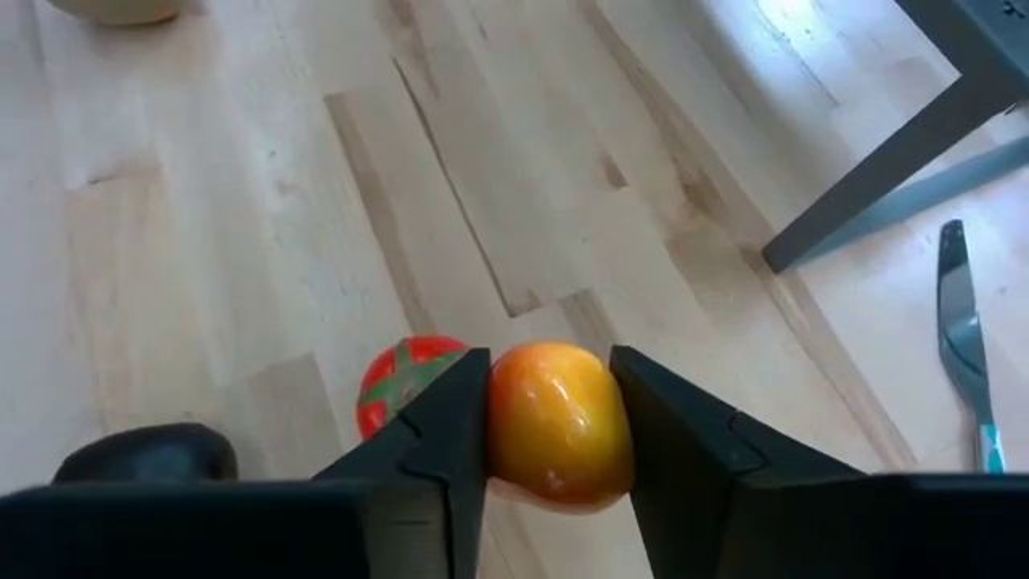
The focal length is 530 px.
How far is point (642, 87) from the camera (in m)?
0.300
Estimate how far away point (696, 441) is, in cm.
6.7
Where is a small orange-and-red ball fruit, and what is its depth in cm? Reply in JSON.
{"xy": [558, 439], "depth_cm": 8.4}
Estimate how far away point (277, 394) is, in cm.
22.6
